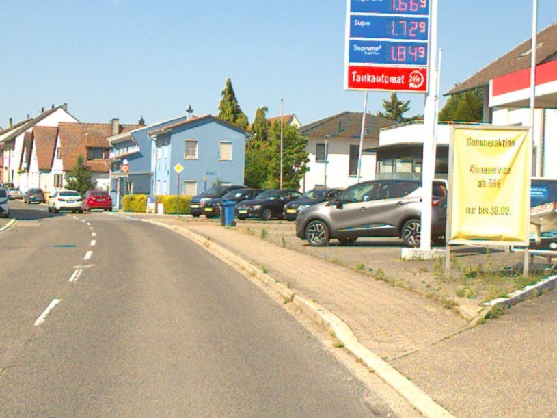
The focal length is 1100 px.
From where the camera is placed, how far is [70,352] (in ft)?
33.4

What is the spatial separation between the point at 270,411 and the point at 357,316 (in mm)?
4906

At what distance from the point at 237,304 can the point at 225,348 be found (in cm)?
384

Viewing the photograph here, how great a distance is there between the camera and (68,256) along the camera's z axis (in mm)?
24515

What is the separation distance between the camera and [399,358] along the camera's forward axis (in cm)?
996

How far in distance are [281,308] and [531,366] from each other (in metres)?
5.24

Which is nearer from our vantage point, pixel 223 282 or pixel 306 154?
pixel 223 282

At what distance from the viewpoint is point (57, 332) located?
1157cm

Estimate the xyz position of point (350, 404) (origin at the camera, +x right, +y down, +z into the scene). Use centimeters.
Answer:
(51, 133, 798)

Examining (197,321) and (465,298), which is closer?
(197,321)

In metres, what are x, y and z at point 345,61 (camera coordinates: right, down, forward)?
(1.30, -2.75, 21.67)

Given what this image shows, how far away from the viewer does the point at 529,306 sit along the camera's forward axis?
14295 millimetres

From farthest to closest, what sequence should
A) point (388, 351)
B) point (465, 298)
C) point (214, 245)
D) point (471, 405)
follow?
point (214, 245)
point (465, 298)
point (388, 351)
point (471, 405)

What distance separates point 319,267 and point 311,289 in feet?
13.3

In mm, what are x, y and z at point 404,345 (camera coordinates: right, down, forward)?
(1235, 1270, 10949)

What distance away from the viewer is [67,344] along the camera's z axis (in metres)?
10.7

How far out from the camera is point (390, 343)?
1109 centimetres

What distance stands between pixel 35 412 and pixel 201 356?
285 cm

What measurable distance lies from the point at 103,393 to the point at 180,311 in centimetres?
543

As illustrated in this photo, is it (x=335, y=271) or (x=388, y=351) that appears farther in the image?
(x=335, y=271)

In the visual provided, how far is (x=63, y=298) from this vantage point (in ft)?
49.4

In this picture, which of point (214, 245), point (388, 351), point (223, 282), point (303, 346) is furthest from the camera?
point (214, 245)

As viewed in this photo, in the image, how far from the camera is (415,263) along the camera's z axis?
2046 centimetres
